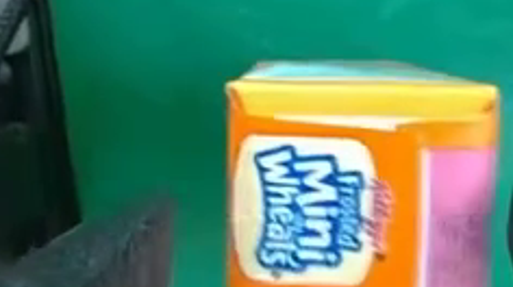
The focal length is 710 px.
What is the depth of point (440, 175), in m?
0.098
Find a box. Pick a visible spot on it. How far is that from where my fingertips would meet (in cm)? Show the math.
Where the fingertips would meet: at (345, 215), depth: about 11.0 cm
Box: at (364, 138), depth: about 9.6 cm
Ahead = object depth - fingertip depth = 9.6 - 11.0 = -1.4 cm
Right of the fingertips: about 0.1 cm
Down from the fingertips: about -1.3 cm
Straight-line distance = sqrt(ahead^2 + right^2 + down^2) = sqrt((-1.4)^2 + 0.1^2 + (-1.3)^2) = 1.9 cm
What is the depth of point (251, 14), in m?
0.223
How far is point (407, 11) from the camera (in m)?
0.224
